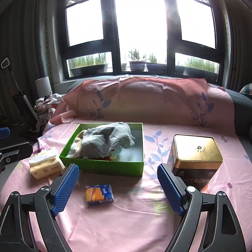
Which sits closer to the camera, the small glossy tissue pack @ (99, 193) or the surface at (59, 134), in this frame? the small glossy tissue pack @ (99, 193)
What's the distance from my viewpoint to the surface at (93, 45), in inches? 41.9 inches
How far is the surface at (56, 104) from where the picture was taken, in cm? 70.3 centimeters
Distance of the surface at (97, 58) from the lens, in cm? 118.2 centimeters
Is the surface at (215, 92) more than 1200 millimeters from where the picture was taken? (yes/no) no
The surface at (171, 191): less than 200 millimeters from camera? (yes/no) yes
